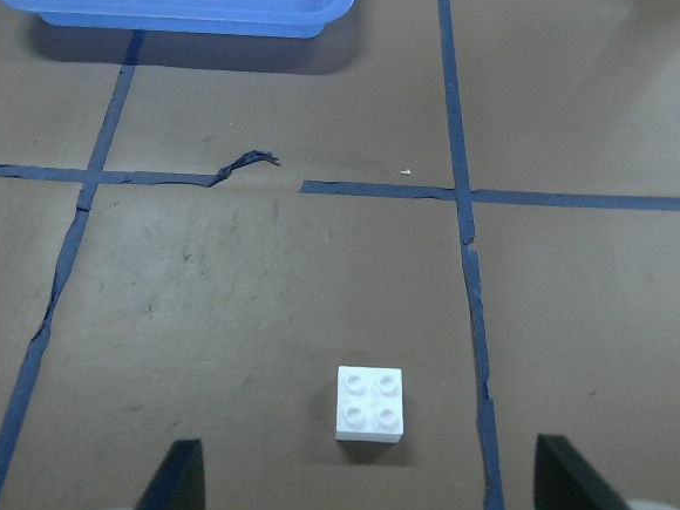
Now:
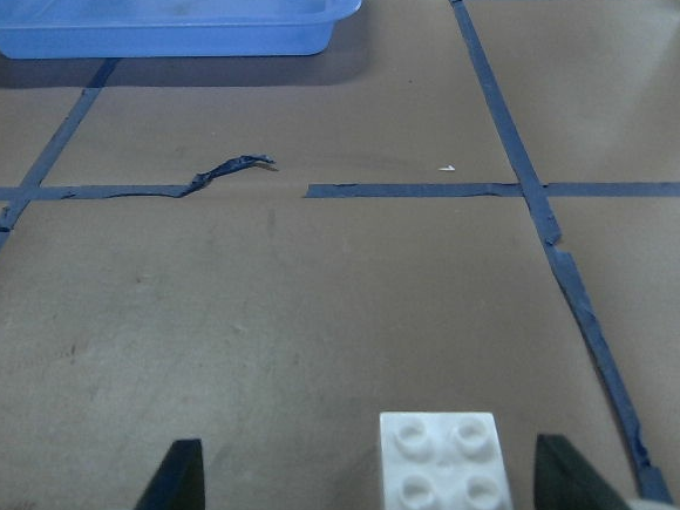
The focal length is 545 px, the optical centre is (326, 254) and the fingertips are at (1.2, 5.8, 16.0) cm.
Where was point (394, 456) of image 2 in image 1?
[344, 392]
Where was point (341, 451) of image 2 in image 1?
[316, 381]
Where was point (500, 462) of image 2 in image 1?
[400, 398]
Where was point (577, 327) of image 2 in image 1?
[468, 308]
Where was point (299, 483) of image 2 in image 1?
[291, 398]
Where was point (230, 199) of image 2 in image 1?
[246, 191]
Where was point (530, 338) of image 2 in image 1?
[437, 313]
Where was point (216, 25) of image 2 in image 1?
[231, 22]
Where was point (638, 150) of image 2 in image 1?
[551, 160]
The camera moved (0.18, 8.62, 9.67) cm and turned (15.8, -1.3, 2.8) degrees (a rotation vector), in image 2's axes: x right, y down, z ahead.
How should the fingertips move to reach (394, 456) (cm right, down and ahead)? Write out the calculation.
In image 1: (344, 392)
Lens distortion: small
Corrected for the turn = (344, 392) rotated by (-15.8, 1.3, -2.8) degrees = (371, 567)
Disparity in y = 567 - 456 = 111 px
Pixels from centre = 567 - 254 = 313 px
Depth = (focal length * move down - pixels from centre * move ahead) / disparity = (545 * 8.62 - 313 * 9.67) / 111 = (4697.9 - 3026.71) / 111 = 1671.19 / 111 = 15.1 cm
Right of the camera = (x - centre x) * depth / focal length = (394 - 326) * 15.1 / 545 = 1.9 cm
Down from the camera = (y - centre y) * depth / focal length = (456 - 254) * 15.1 / 545 = 5.6 cm
Offset = (right, down, depth) - fingertips = (1.9, 5.6, 15.1) - (1.2, 5.8, 16.0) = (0.7, -0.2, -0.9) cm
Between the fingers? yes
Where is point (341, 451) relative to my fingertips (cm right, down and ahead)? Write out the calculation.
In image 1: (316, 381)
Lens distortion: small
Corrected for the turn = (316, 381) rotated by (-15.8, 1.3, -2.8) degrees = (339, 555)
Disparity in y = 555 - 451 = 104 px
Pixels from centre = 555 - 254 = 301 px
Depth = (focal length * move down - pixels from centre * move ahead) / disparity = (545 * 8.62 - 301 * 9.67) / 104 = (4697.9 - 2910.67) / 104 = 1787.23 / 104 = 17.2 cm
Right of the camera = (x - centre x) * depth / focal length = (341 - 326) * 17.2 / 545 = 0.5 cm
Down from the camera = (y - centre y) * depth / focal length = (451 - 254) * 17.2 / 545 = 6.2 cm
Offset = (right, down, depth) - fingertips = (0.5, 6.2, 17.2) - (1.2, 5.8, 16.0) = (-0.7, 0.4, 1.2) cm
Between the fingers? maybe
